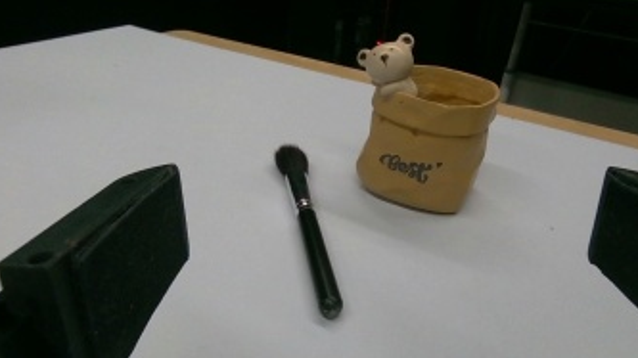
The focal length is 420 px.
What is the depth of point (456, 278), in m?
0.225
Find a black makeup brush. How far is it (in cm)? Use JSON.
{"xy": [290, 157], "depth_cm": 29.7}
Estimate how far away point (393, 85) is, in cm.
24.6
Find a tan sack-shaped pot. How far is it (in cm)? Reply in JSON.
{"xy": [422, 154], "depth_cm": 25.1}
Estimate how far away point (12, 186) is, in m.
0.276
